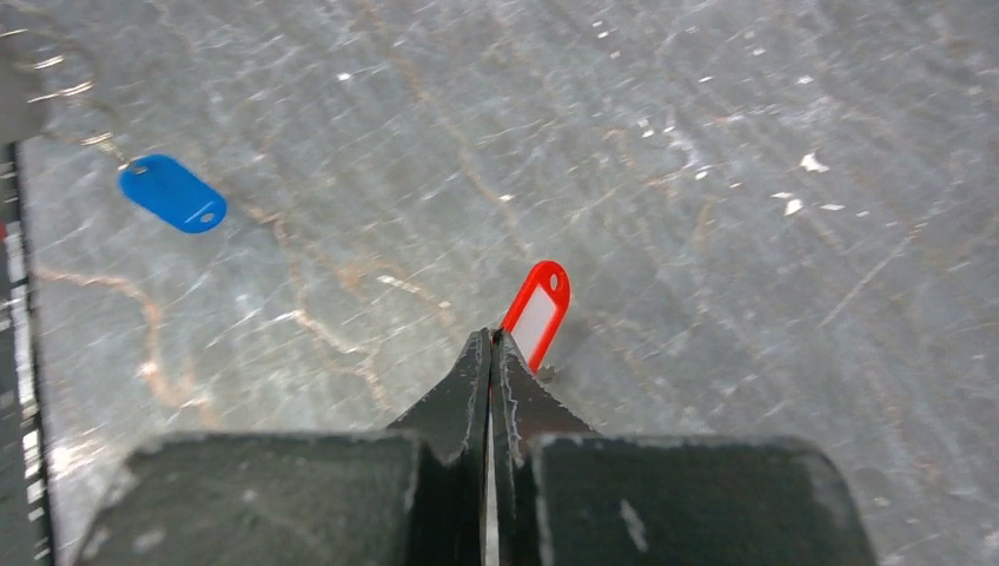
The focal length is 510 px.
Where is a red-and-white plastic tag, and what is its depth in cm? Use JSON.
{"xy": [538, 307], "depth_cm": 16.6}
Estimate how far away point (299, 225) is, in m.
0.229
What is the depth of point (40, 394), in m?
0.210
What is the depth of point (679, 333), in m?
0.211
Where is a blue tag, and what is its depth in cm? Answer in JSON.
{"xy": [160, 185], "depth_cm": 20.9}
